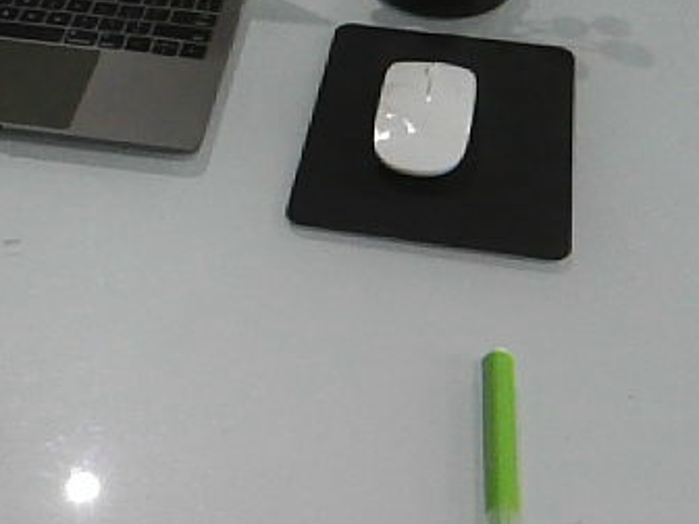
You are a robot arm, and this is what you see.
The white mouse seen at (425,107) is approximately 0.057 m in width.
